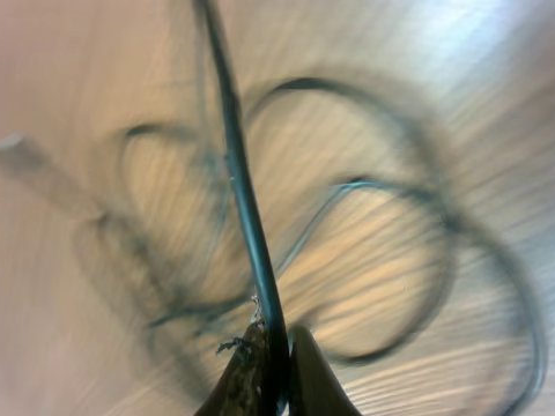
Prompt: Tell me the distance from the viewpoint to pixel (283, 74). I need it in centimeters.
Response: about 18.4 cm

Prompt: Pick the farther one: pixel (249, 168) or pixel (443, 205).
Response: pixel (249, 168)

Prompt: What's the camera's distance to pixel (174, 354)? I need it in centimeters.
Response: about 36.2 cm

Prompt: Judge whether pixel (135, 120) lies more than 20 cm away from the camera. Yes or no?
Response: yes

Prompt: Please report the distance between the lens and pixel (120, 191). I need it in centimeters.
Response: about 30.3 cm

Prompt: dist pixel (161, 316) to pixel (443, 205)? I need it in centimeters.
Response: about 27.5 cm

